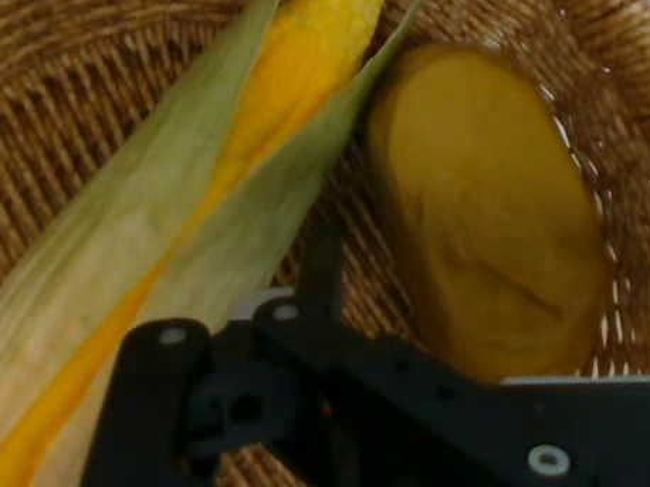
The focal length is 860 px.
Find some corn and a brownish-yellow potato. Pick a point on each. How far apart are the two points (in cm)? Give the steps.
Corn: at (185, 223), depth ≈ 19.7 cm
Brownish-yellow potato: at (488, 213), depth ≈ 20.1 cm
Offset across the image ≈ 7.0 cm
Depth offset = 20.1 - 19.7 = 0.4 cm
Straight-line distance = √(offset across the image² + depth offset²) = √(7.0² + 0.4²) = 7.0 cm
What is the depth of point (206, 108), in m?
0.21
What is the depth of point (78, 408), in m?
0.19
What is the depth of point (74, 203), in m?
0.21
